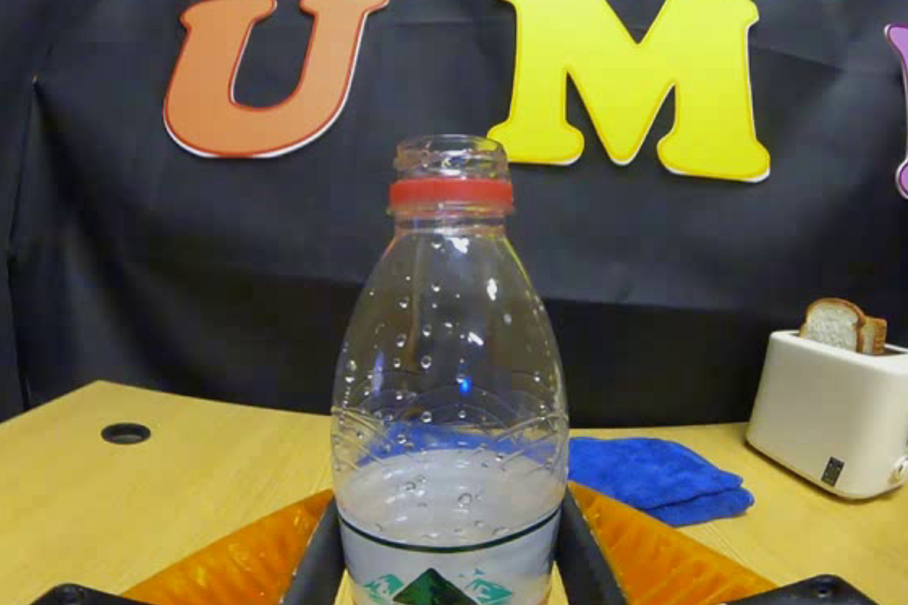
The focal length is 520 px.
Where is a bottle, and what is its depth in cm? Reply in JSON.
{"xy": [449, 398], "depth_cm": 9.9}
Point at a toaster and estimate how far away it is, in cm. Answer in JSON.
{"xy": [844, 401], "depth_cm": 34.7}
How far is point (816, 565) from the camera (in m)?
0.241
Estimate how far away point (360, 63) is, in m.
0.525
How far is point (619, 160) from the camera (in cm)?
50.6
